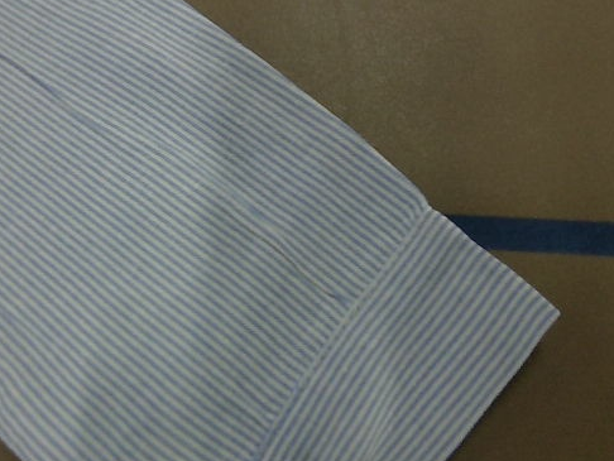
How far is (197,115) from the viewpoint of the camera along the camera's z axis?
0.183 metres

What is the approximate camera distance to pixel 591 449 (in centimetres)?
15.9

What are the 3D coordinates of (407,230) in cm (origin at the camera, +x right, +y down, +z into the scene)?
(2.9, 0.0, 17.2)

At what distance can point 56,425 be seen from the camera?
163 mm

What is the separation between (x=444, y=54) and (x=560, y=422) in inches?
4.38

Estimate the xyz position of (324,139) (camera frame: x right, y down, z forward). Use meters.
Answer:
(0.005, -0.028, 0.177)

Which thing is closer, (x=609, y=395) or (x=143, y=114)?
(x=609, y=395)

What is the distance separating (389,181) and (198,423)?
88 mm

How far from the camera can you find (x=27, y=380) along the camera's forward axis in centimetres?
16.7

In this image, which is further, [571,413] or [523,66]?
[523,66]

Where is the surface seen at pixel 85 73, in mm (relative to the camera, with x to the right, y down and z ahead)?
(-74, -52, 188)

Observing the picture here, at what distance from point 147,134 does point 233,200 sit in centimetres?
3.7

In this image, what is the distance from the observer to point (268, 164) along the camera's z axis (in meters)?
0.179

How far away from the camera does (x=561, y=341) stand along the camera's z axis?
165mm

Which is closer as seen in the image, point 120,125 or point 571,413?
point 571,413

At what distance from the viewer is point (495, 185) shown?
175 millimetres

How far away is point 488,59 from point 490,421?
0.107 meters

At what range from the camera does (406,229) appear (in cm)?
17.3

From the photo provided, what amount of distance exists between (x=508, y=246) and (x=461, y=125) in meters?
0.039

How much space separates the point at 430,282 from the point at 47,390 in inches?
4.47

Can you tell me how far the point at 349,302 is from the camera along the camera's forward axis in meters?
0.171
